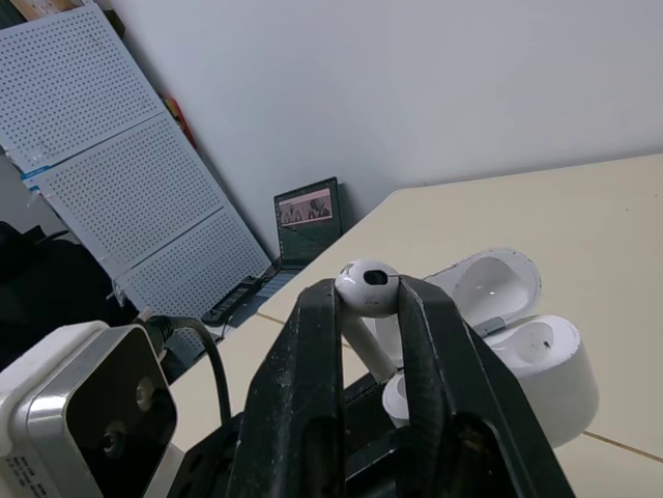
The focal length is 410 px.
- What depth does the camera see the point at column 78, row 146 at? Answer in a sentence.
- The distance from the camera to the point at column 78, row 146 is 107.0 cm.
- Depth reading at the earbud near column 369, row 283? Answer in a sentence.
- The camera sees the earbud near column 369, row 283 at a depth of 9.9 cm.
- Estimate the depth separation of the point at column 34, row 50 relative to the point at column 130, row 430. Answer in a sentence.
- The camera's distance to the point at column 34, row 50 is greater than its distance to the point at column 130, row 430 by 89.7 cm.
